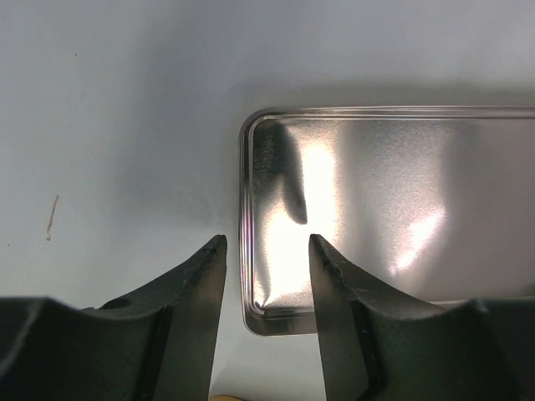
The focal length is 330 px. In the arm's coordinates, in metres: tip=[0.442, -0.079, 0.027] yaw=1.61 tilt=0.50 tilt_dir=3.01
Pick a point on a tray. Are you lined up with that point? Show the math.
Tray: at (420, 192)
Spot straight below the gripper: (264, 228)
Offset right in the picture ≈ 0.078 m
Offset up in the picture ≈ 0.017 m
Picture right, in the arm's axes = (cos(yaw), sin(yaw)) = (cos(1.61), sin(1.61)) = (-0.039, 0.999)
Picture up, in the arm's axes = (-sin(yaw), cos(yaw)) = (-0.999, -0.039)
Move = offset right × picture right + offset up × picture up = 0.078 × (-0.039, 0.999) + 0.017 × (-0.999, -0.039) = (-0.020, 0.077) m
Goal = tip + move = (0.442, -0.079) + (-0.020, 0.077) = (0.422, -0.002) m
Length of the move = √((-0.020)² + 0.077²) = 0.080 m
Lined up (within 0.02 m)? 0.080 ≥ 0.02, so no
